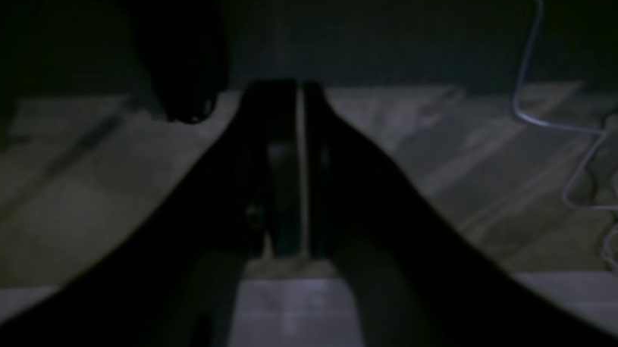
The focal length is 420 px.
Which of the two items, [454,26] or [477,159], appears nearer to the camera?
[454,26]

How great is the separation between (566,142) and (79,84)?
0.862 meters

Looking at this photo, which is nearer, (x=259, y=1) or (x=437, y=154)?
(x=259, y=1)

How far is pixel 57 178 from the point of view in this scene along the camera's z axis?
2.538ft

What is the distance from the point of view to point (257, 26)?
0.575m

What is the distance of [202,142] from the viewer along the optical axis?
2.404ft

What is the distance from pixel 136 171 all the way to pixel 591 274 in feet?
3.884

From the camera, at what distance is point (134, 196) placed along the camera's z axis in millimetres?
821

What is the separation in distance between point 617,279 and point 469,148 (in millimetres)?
731

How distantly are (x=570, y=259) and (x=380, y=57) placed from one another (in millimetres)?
821

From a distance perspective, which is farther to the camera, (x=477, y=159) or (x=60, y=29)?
(x=477, y=159)

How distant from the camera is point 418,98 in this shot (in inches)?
27.22

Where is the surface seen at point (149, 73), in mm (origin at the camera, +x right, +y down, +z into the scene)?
(-233, -146, 588)

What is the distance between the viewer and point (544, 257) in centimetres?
107.3

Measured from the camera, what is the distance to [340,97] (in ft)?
2.214

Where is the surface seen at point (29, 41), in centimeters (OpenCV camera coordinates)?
(-40.5, -19.1, 57.7)

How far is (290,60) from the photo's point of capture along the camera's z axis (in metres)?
0.619

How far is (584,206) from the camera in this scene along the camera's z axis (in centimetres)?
93.5

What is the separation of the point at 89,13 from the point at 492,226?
897 mm

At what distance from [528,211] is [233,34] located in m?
0.745

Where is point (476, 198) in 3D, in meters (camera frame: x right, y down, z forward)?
(0.352, 0.052, 0.891)
